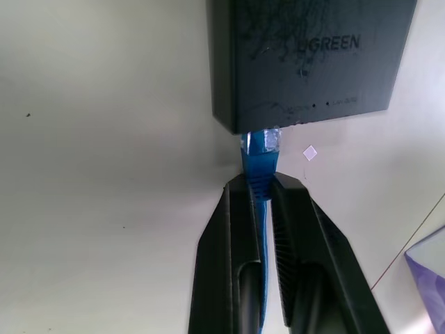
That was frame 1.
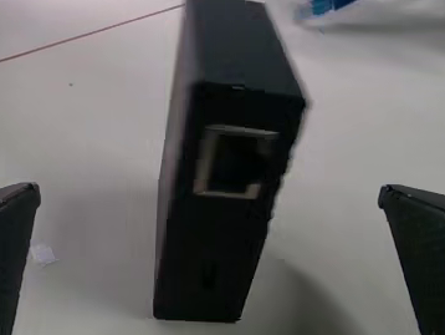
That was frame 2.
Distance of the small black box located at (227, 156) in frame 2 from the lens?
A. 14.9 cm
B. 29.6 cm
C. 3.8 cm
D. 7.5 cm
D
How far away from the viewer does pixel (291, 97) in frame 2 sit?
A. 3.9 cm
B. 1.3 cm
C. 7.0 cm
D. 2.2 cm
C
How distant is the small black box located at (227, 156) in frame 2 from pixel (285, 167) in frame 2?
0.9 cm
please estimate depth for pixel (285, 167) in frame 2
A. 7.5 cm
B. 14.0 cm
A
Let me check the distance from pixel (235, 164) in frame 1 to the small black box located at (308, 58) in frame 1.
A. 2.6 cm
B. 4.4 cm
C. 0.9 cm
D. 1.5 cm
B
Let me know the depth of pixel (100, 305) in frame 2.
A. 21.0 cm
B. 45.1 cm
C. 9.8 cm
C
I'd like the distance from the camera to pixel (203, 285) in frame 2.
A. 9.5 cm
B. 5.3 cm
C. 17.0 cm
A
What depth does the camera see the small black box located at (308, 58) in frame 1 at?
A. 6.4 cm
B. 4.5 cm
A
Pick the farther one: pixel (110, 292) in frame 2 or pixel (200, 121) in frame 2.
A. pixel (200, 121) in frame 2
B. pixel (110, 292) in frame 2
B
